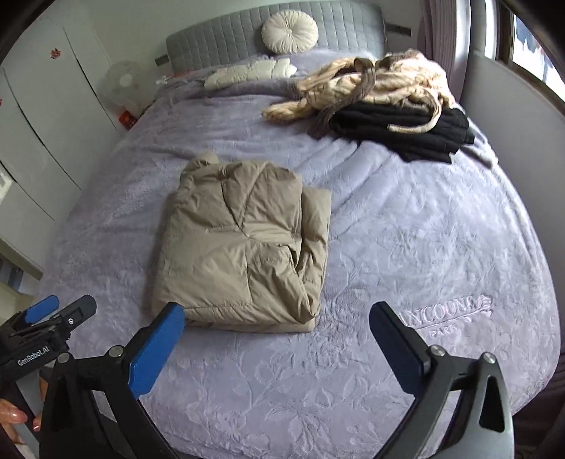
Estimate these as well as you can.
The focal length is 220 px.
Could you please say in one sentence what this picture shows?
A bedroom seen from above, with folded items and cushions on a bed and black gripper jaws with blue pads in the foreground.
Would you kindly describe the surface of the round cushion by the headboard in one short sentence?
It has pleats that radiate out from its centre.
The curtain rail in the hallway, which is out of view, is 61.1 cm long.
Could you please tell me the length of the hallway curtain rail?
It is 61.1 cm long.
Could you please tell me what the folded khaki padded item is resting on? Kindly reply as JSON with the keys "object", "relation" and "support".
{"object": "folded khaki padded item", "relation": "on", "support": "bed"}
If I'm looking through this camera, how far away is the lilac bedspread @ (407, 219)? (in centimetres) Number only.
33.7
